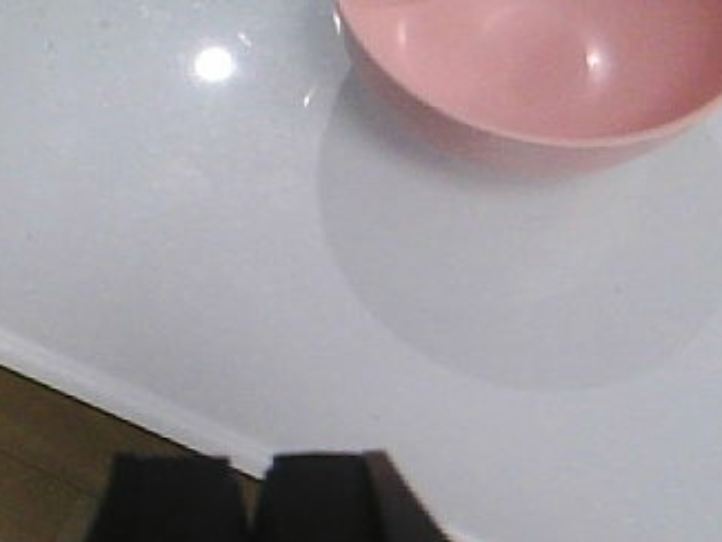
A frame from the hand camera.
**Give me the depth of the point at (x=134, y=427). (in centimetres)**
32.9 centimeters.

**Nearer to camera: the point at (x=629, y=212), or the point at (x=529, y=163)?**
The point at (x=529, y=163).

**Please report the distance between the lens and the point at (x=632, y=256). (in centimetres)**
36.9 centimeters.

